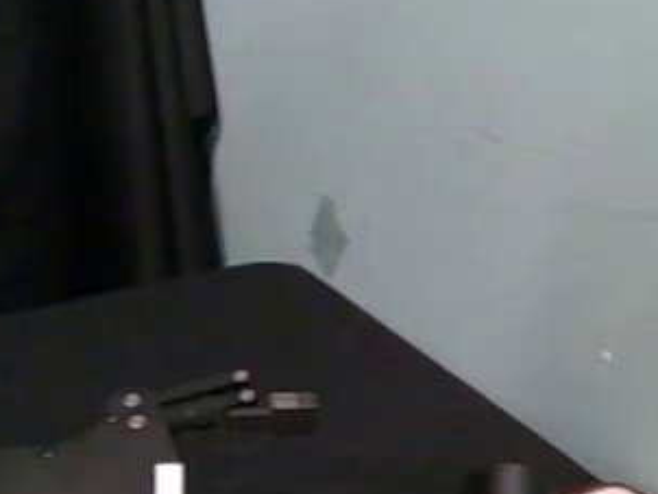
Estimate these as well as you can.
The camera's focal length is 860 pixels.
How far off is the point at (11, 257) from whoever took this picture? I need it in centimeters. 99.7 centimeters.
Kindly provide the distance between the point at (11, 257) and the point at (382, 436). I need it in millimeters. 602 millimeters.
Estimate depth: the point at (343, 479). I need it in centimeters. 49.6 centimeters.
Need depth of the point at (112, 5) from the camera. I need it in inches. 36.0 inches.
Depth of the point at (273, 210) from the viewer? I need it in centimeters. 85.4 centimeters.
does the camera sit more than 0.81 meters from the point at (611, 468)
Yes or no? No.
